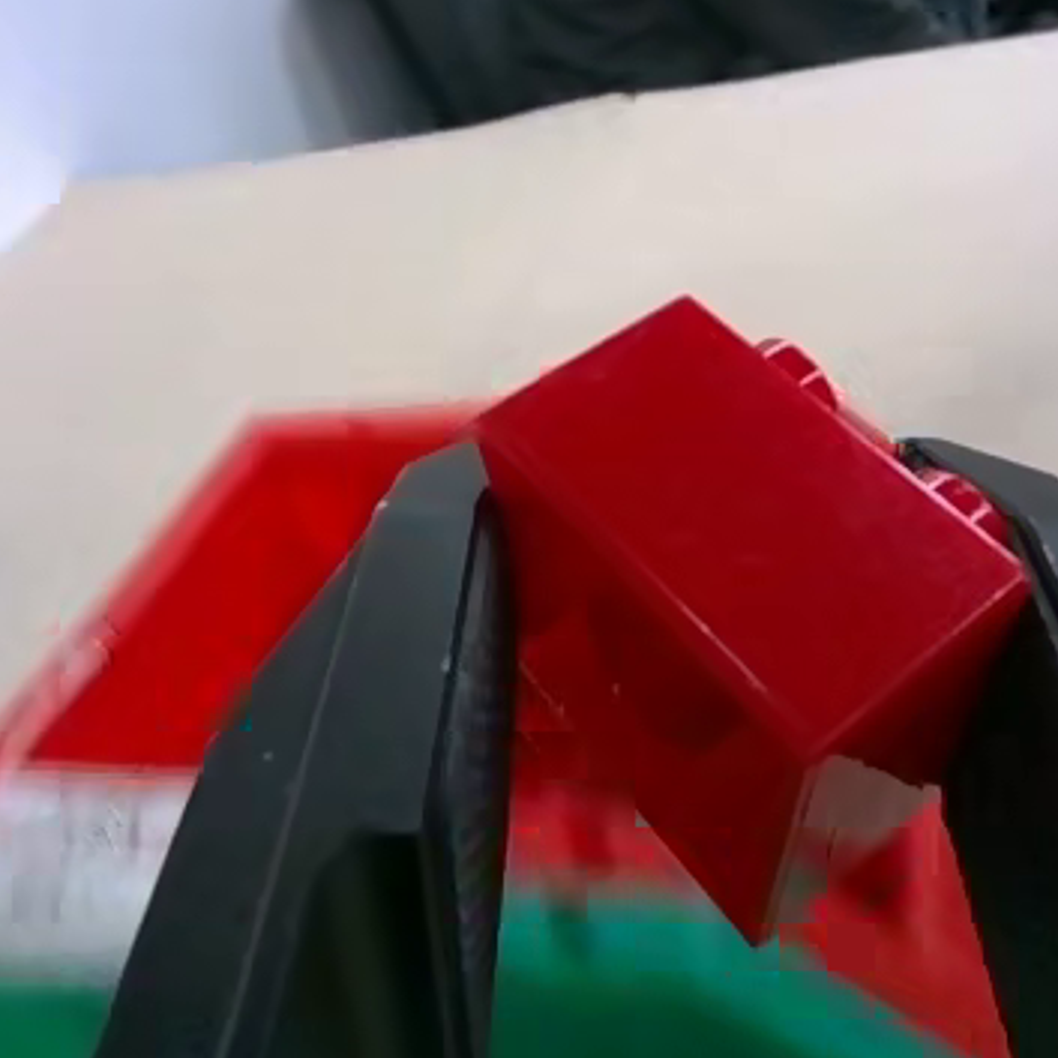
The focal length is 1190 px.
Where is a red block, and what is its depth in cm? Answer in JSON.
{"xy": [765, 618], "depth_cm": 7.3}
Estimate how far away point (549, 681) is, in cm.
9.4
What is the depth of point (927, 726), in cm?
7.5
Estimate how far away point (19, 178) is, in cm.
75.8
